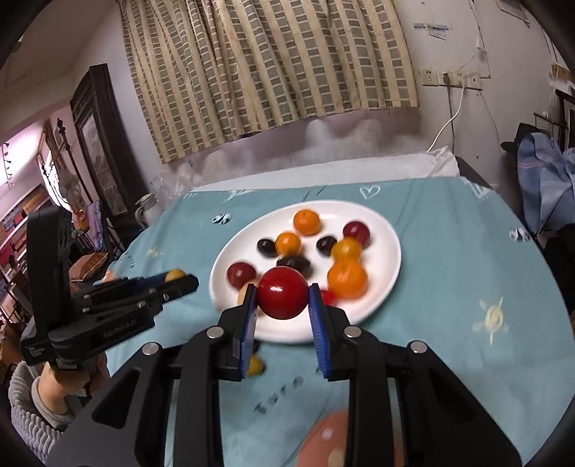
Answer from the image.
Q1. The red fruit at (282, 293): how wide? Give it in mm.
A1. 28 millimetres

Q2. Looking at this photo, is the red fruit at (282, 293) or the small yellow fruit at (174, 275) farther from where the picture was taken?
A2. the small yellow fruit

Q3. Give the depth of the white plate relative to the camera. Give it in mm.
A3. 257 millimetres

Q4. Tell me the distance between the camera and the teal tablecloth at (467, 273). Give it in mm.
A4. 187 millimetres

